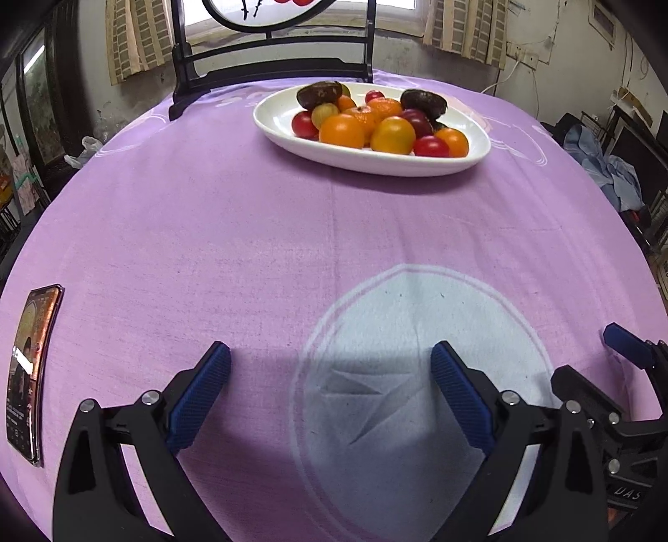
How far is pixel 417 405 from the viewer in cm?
10.2

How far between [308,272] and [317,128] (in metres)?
0.150

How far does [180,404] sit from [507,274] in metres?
0.193

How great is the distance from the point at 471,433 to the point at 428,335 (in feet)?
0.204

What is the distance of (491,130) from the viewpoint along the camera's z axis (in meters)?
0.283

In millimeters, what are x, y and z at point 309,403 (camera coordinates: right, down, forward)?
(-9, 57, 104)

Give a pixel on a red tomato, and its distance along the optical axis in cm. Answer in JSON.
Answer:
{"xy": [431, 146], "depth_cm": 17.6}

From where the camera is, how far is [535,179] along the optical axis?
22.2 centimetres

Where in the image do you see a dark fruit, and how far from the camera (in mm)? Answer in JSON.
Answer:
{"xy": [319, 94], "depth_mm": 181}

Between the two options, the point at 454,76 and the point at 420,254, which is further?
the point at 454,76

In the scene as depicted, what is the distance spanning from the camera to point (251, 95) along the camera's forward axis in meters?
0.335

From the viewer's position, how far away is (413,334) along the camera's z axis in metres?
0.123

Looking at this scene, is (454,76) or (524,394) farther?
(454,76)

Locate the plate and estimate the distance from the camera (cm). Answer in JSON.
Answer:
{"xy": [372, 164], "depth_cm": 16.6}

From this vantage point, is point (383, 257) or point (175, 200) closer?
point (383, 257)

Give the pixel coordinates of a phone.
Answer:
[26,367]

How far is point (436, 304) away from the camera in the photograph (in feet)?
0.437

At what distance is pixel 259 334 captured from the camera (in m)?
0.122

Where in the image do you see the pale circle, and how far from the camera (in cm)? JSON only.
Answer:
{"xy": [417, 375], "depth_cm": 11.1}

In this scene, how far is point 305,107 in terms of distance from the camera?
0.656 ft

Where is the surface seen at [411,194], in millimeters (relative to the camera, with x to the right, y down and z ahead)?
(64, -63, 188)

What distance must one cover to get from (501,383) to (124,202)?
0.329m
